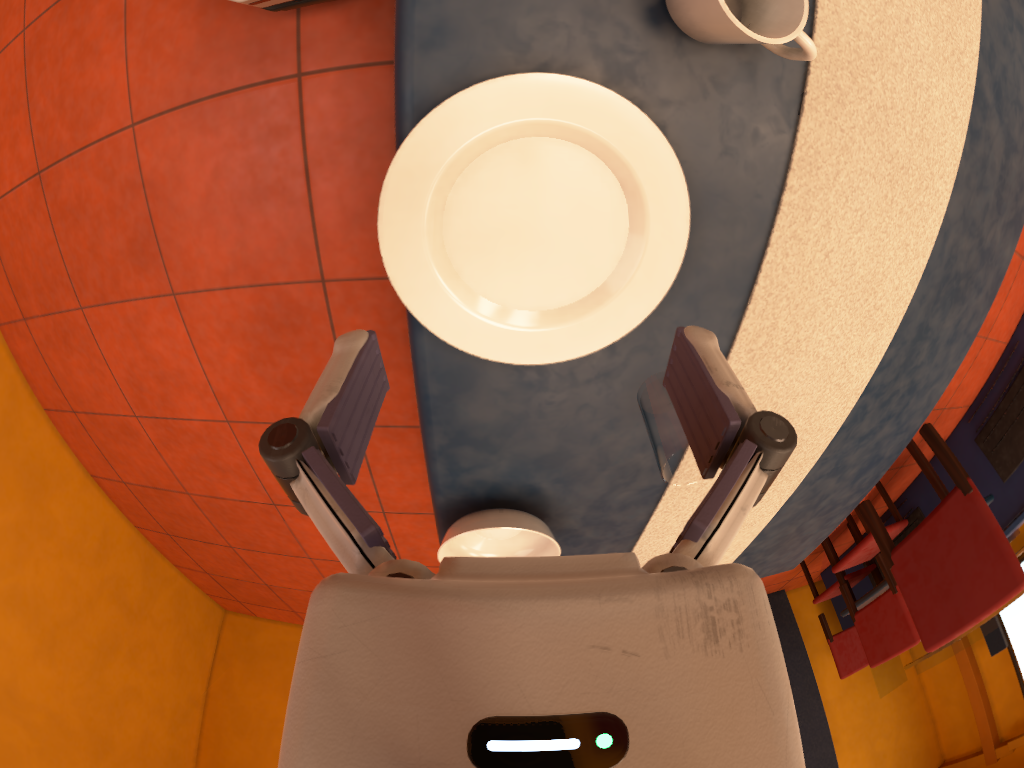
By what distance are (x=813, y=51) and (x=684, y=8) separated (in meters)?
0.097

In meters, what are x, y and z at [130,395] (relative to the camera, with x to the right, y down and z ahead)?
(-1.730, 0.052, 1.336)

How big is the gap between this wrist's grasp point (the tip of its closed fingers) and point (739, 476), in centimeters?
7.7

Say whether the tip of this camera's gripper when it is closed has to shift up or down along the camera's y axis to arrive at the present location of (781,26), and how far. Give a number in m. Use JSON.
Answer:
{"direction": "up", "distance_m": 0.234}

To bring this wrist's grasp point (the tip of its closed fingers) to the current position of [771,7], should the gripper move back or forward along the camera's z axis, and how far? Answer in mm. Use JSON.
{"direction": "forward", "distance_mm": 33}

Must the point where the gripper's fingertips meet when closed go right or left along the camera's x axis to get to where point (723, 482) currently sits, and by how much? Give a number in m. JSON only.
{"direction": "right", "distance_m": 0.041}

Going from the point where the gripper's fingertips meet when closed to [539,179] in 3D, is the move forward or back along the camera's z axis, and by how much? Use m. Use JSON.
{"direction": "forward", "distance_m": 0.166}

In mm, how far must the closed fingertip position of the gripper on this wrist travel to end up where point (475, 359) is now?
286

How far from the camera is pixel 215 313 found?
45.21 inches

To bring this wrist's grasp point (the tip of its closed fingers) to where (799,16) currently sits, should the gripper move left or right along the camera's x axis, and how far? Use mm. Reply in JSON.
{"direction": "right", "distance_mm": 183}

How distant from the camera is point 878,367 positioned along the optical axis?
0.461 m

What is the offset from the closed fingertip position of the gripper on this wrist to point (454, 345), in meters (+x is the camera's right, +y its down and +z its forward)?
(-0.058, -0.026, 0.246)

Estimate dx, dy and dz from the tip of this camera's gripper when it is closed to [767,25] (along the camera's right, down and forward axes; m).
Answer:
(0.178, -0.248, 0.044)

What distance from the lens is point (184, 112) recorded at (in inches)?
28.62

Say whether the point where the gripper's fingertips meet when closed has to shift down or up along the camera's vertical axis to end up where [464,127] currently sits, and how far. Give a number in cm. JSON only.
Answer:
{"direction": "up", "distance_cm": 17.6}

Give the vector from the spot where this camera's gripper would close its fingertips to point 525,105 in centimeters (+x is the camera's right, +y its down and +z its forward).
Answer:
(0.5, -19.0, 11.8)

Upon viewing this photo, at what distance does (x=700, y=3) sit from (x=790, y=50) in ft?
0.303

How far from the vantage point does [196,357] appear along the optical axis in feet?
4.102

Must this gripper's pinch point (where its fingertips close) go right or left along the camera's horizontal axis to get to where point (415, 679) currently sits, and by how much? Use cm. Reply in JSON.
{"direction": "left", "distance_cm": 1.7}

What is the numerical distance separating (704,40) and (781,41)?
0.074m
